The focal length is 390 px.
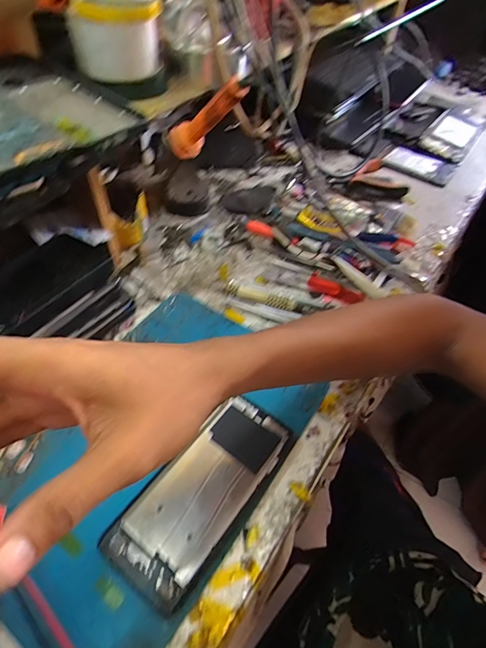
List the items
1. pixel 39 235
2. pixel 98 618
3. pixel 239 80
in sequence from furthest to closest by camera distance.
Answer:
pixel 39 235, pixel 239 80, pixel 98 618

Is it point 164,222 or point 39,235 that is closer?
point 39,235

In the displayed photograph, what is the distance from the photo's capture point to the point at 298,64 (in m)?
0.58

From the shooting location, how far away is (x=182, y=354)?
0.652ft

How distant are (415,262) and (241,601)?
0.41m

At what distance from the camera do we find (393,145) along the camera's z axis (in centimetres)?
65.8

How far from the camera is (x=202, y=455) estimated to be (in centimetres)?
32.4

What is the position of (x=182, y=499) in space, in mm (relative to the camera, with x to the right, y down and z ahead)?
(-47, 136, 302)

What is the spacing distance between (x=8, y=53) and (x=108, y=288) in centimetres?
24.0

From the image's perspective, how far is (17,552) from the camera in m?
0.12

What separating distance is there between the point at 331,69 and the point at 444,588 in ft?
2.92

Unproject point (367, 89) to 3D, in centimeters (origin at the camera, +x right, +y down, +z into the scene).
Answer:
(21.2, -39.8, 66.4)

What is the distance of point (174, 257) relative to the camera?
483 millimetres

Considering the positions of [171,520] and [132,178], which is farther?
[132,178]

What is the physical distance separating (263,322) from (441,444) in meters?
1.05

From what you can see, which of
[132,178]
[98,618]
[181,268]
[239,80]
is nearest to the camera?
[98,618]

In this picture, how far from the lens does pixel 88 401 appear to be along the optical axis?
0.16 meters

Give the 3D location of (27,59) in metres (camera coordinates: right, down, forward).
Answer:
(-0.205, -0.251, 0.371)

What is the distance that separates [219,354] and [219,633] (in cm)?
19.4

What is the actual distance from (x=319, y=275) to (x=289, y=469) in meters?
0.23

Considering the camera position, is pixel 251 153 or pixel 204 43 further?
pixel 251 153

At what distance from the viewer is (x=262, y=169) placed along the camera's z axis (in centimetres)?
61.9

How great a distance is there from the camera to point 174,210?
0.54 meters
